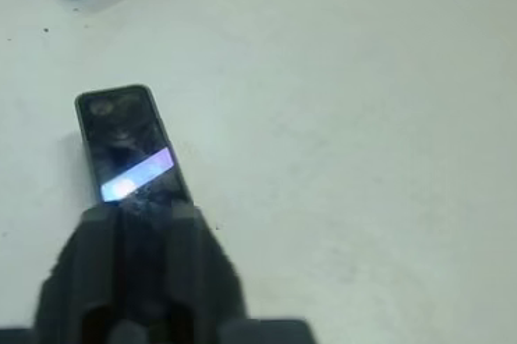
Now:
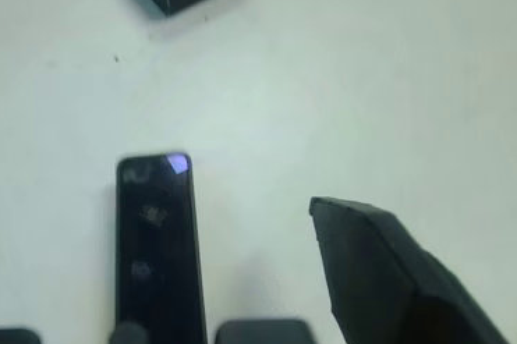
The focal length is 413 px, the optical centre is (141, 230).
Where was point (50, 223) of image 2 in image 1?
[4, 180]
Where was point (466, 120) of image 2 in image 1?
[368, 54]
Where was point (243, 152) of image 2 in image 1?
[189, 96]
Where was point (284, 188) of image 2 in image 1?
[235, 120]
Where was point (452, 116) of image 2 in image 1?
[356, 52]
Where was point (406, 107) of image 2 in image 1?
[318, 50]
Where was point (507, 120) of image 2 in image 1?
[400, 51]
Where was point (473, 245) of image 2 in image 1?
[404, 144]
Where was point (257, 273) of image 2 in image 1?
[229, 193]
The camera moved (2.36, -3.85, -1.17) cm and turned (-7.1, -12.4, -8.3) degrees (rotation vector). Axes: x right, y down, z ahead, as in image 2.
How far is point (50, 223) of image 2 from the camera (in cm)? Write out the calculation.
Same point in image 1: (4, 180)
Lens distortion: small
With the camera's turn undone = (4, 180) rotated by (7.1, 12.4, 8.3) degrees = (108, 118)
Shift in y = 118 - 223 = -105 px
Pixels from centre = 118 - 230 = -112 px
Depth = (focal length × move down - pixels from centre × move ahead) / shift = (413 × (-3.85) - (-112) × (-1.17)) / (-105) = (-1590.05 - 131.04) / (-105) = -1721.09 / (-105) = 16.4 cm
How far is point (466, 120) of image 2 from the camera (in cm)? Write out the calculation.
Same point in image 1: (368, 54)
Lens distortion: small
With the camera's turn undone = (368, 54) rotated by (7.1, 12.4, 8.3) degrees = (560, 3)
Shift in y = 3 - 120 = -117 px
Pixels from centre = 3 - 230 = -227 px
Depth = (focal length × move down - pixels from centre × move ahead) / shift = (413 × (-3.85) - (-227) × (-1.17)) / (-117) = (-1590.05 - 265.59) / (-117) = -1855.64 / (-117) = 15.9 cm
